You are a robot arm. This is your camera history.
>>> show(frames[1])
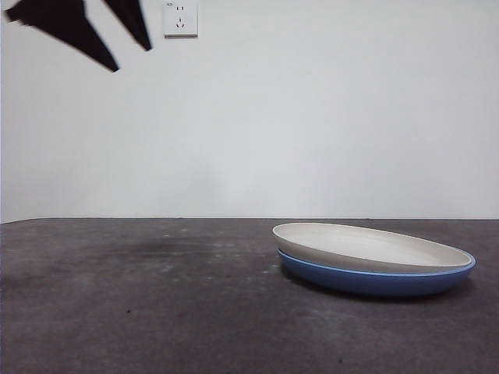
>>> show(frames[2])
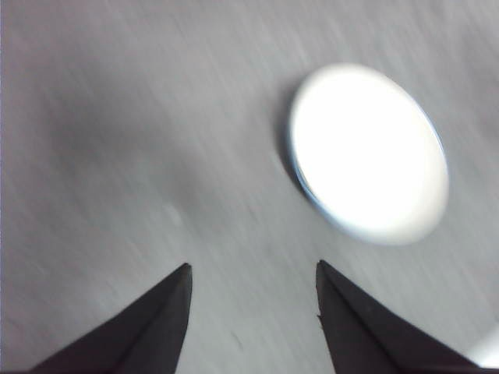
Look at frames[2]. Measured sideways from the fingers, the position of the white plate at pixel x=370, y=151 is 0.14 m to the right.
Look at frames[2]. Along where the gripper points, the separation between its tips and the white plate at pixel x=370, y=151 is 0.32 m.
